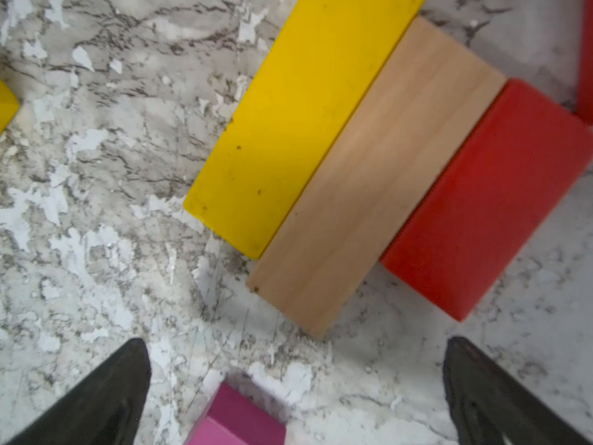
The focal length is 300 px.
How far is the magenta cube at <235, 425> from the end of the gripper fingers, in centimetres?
3.5 centimetres
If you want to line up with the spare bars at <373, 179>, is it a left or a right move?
Right
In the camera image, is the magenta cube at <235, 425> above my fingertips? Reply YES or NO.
NO
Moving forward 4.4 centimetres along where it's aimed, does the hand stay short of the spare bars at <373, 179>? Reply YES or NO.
NO
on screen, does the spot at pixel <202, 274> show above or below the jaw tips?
Above
